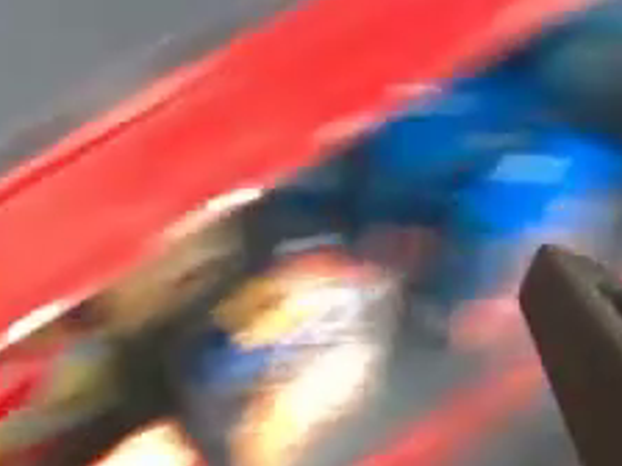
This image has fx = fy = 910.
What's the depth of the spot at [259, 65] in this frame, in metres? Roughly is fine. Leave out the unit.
0.25

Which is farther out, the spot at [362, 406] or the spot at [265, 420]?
spot at [362, 406]

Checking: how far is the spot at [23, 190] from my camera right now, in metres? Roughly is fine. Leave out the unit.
0.23

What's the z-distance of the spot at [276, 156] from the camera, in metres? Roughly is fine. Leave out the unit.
0.27

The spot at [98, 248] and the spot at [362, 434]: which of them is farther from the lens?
spot at [362, 434]

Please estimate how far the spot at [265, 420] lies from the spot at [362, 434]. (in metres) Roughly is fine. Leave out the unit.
0.10

